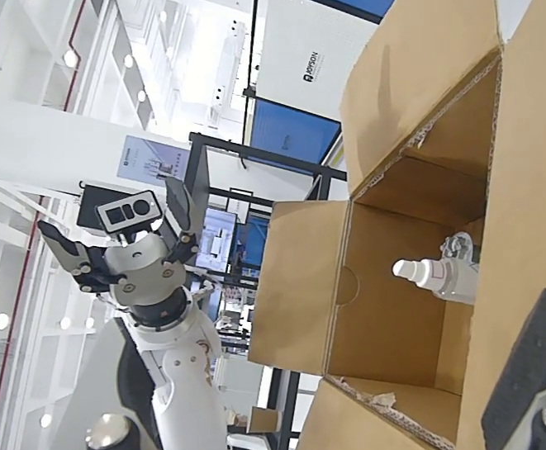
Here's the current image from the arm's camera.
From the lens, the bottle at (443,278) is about 32.7 cm away.
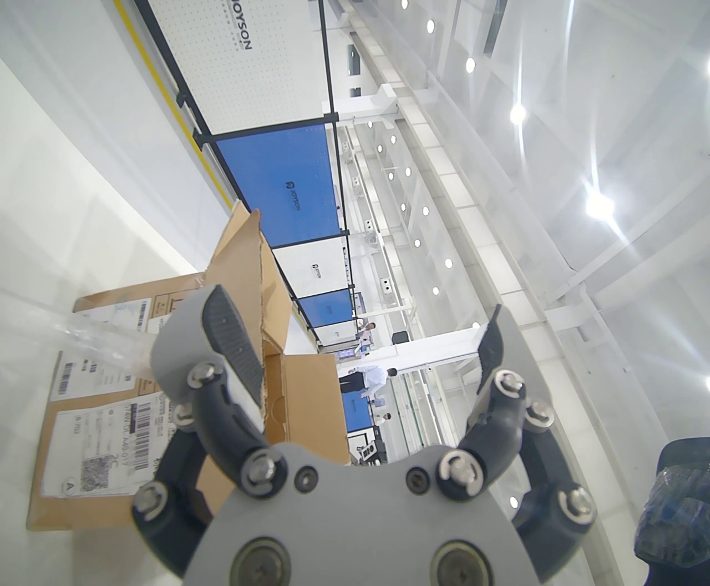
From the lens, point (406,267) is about 781.7 cm away.
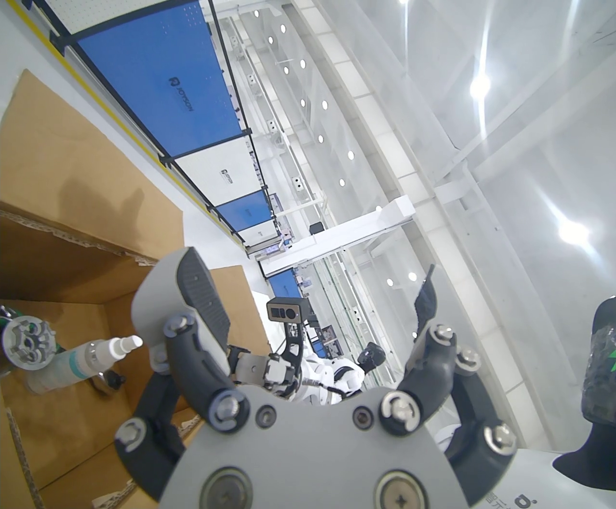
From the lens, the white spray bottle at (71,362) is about 24.3 cm away.
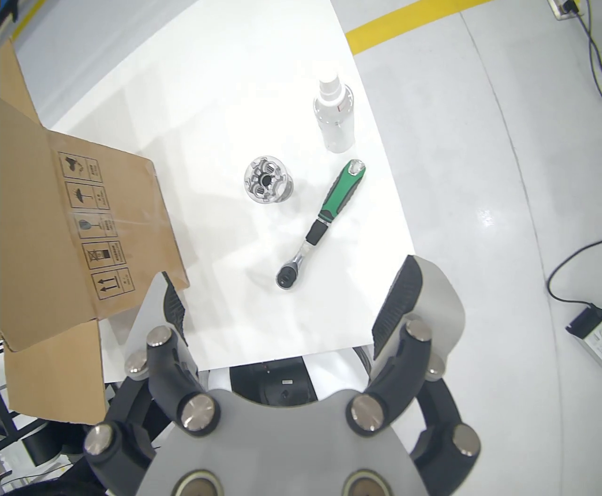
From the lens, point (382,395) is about 6.1 cm away.
